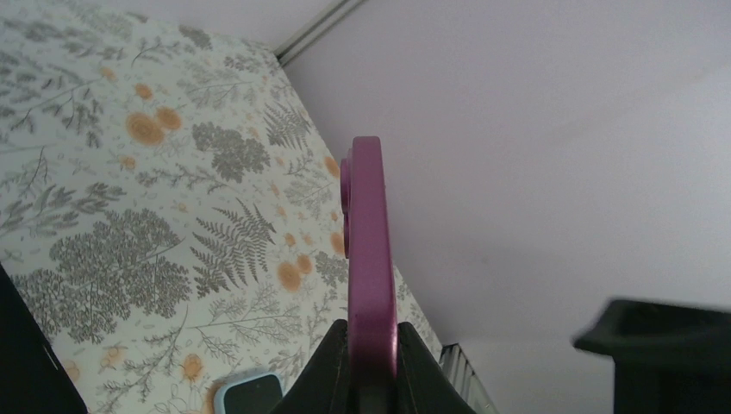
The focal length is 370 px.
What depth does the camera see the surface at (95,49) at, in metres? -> 0.395 metres
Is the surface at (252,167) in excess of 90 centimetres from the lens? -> no
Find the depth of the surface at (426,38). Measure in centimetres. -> 69.1 centimetres
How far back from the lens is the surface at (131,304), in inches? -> 12.3 inches
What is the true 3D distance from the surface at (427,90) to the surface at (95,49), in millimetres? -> 521 millimetres
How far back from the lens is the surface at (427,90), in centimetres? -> 71.4 centimetres
